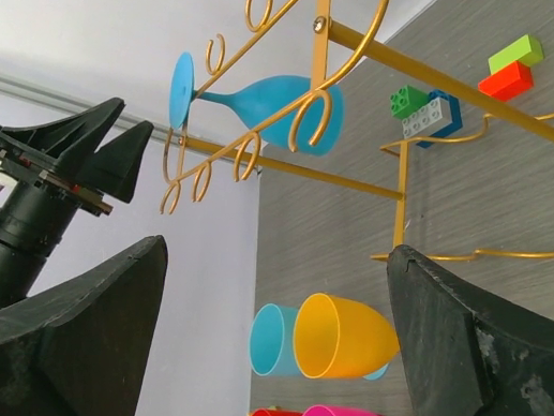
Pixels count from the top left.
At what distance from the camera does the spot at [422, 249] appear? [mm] 590 millimeters
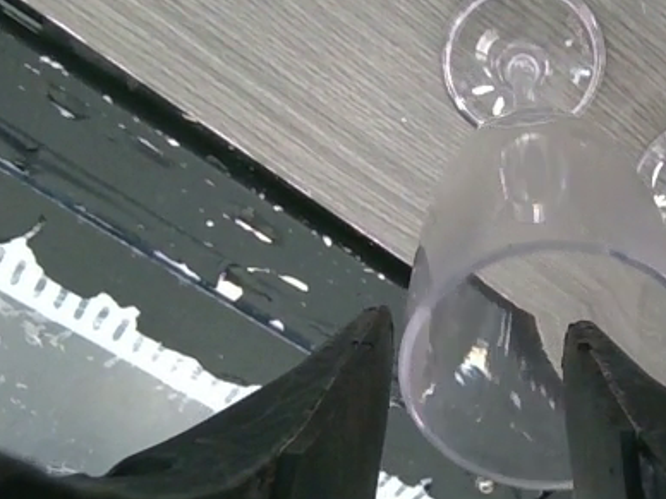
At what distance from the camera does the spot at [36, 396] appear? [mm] 444 millimeters
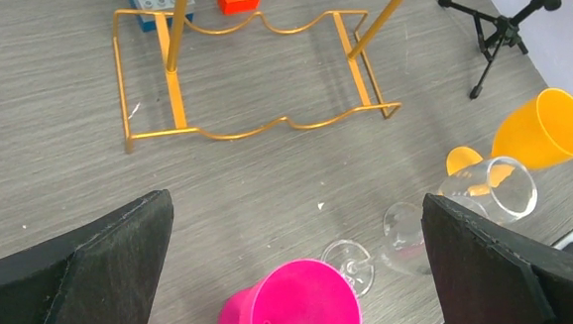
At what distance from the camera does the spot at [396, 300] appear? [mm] 503 millimeters
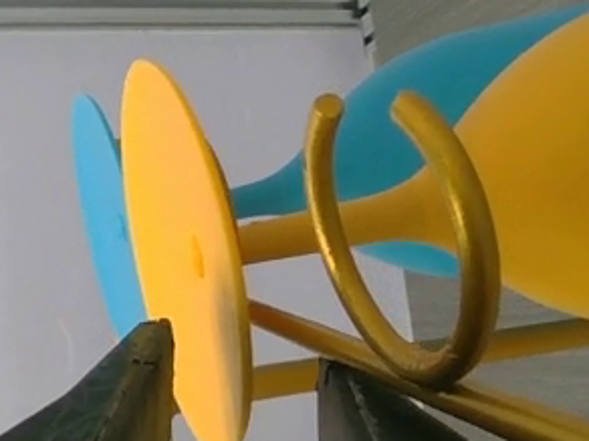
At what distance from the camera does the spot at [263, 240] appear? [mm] 144 millimeters
